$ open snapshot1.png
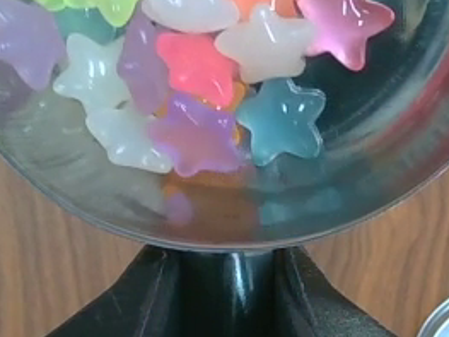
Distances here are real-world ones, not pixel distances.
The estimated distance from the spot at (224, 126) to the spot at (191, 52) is 1.4 centimeters.
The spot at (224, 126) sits 11.7 centimeters from the camera.
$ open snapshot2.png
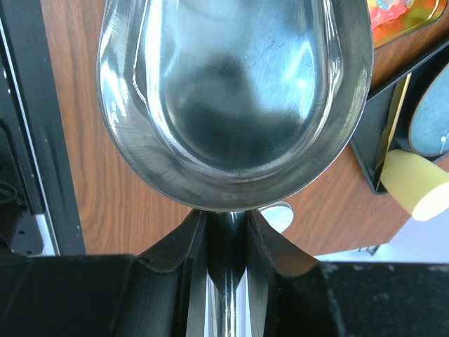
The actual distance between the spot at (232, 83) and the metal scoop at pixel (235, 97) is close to 0.6 centimeters.
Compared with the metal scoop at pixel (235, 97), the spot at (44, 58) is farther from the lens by 12.7 centimeters.
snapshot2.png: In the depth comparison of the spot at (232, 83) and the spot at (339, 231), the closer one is the spot at (232, 83).
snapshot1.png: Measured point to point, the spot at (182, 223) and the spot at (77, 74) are 3.2 centimeters apart.
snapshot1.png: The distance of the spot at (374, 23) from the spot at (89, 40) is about 5.0 centimeters.
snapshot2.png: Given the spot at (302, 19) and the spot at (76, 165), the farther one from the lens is the spot at (76, 165).
